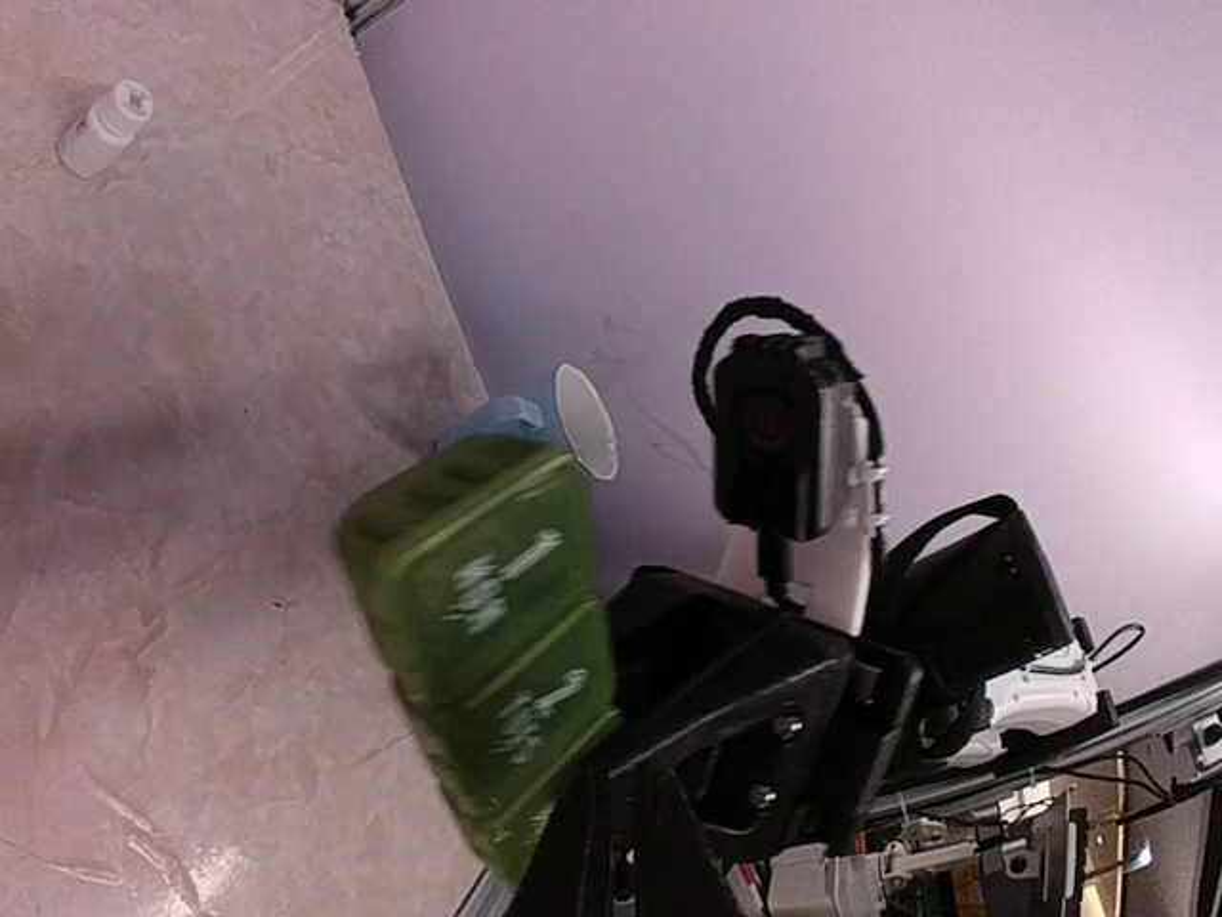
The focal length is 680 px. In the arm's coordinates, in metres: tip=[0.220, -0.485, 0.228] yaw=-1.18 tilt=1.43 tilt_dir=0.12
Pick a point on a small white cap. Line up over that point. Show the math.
Small white cap: pixel (125, 109)
Where the gripper would land: (479, 814)
Offset right in the picture ≈ -0.164 m
Offset up in the picture ≈ 0.242 m
Picture right, in the arm's axes = (cos(yaw), sin(yaw)) = (cos(-1.18), sin(-1.18)) = (0.381, -0.925)
Picture up, in the arm's axes = (-sin(yaw), cos(yaw)) = (0.925, 0.381)
Move = offset right × picture right + offset up × picture up = -0.164 × (0.381, -0.925) + 0.242 × (0.925, 0.381) = (0.161, 0.244) m
Target = tip + move = (0.220, -0.485) + (0.161, 0.244) = (0.381, -0.241) m
Distance to move = √(0.161² + 0.244²) = 0.292 m
Lined up to begin with (within 0.02 m)? 0.292 ≥ 0.02, so no
